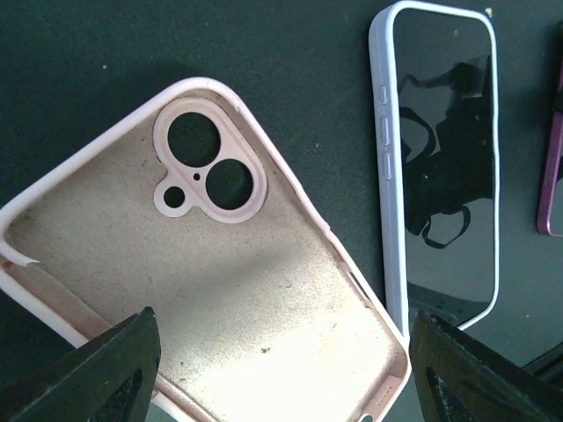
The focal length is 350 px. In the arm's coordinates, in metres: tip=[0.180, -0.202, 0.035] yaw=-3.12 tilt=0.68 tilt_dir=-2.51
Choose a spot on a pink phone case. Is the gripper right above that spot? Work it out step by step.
Pink phone case: at (220, 291)
Where the gripper would land: (240, 304)
Error right in the image ≈ -0.008 m
Error up in the image ≈ 0.005 m
Image right, in the arm's axes = (cos(yaw), sin(yaw)) = (cos(-3.12), sin(-3.12)) = (-1.000, -0.022)
Image up, in the arm's axes = (-sin(yaw), cos(yaw)) = (0.022, -1.000)
Move = error right × image right + error up × image up = -0.008 × (-1.000, -0.022) + 0.005 × (0.022, -1.000) = (0.008, -0.005) m
New position = tip + move = (0.180, -0.202) + (0.008, -0.005) = (0.188, -0.207) m
Length of the move = √(0.008² + (-0.005)²) = 0.009 m
Lined up (within 0.02 m)? 0.009 < 0.02, so yes
